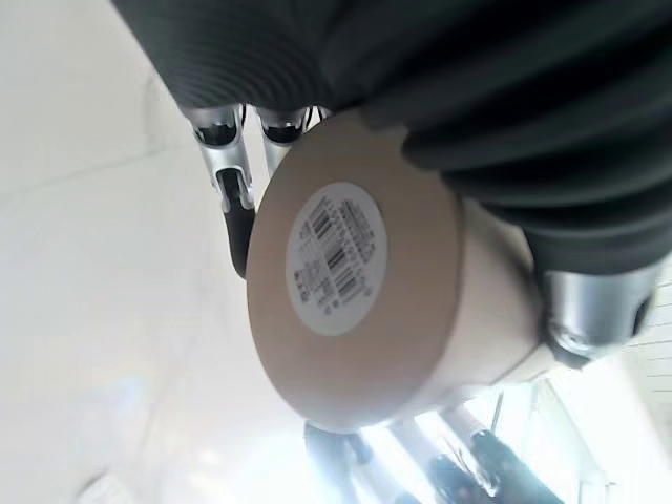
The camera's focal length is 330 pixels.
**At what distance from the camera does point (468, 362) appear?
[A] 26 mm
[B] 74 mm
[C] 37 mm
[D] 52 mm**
[B] 74 mm

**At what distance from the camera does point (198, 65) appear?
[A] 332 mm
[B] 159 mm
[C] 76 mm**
[C] 76 mm

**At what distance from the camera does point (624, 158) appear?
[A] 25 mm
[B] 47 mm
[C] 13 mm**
[B] 47 mm

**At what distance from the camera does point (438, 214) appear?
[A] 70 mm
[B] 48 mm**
[A] 70 mm

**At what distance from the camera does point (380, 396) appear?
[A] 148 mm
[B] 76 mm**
[B] 76 mm

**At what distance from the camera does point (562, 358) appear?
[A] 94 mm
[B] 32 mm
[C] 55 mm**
[A] 94 mm

